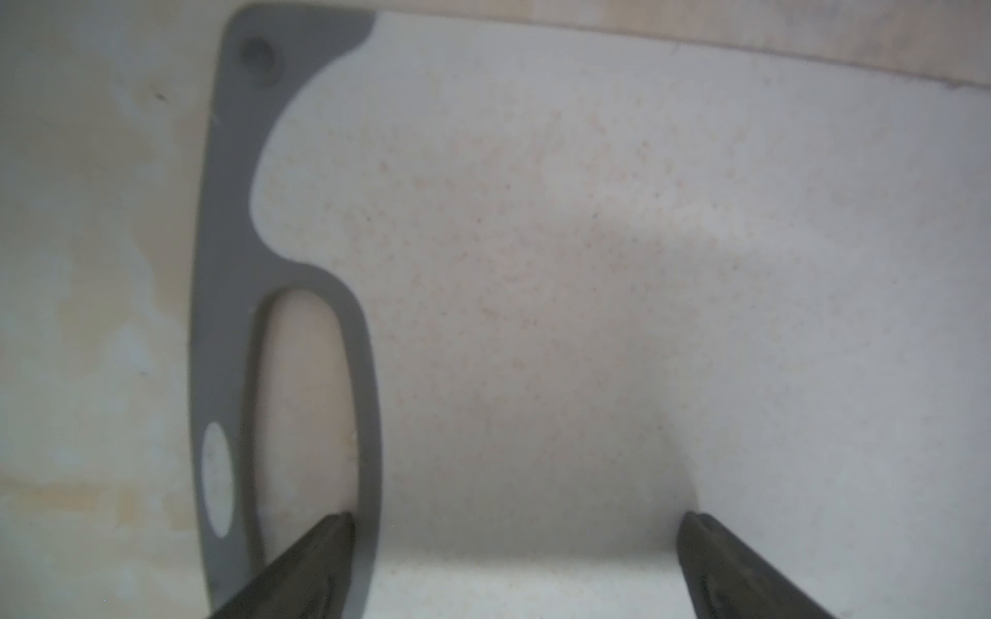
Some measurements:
1. Sideways move to line up with the cutting board seen at 590,269, please. Measure in cm. Leave out the unit. Use signs: + is right.
+2.0
2. Vertically, in the tool's frame, how far is it from the tool tip's line to the cutting board seen at 590,269 (cm)? Leave out the unit. Count up as positive.
+6.2
3. what's the forward distance to the cutting board seen at 590,269 from the fingertips along the tool axis
Measure in cm. Leave out the unit.
1.6
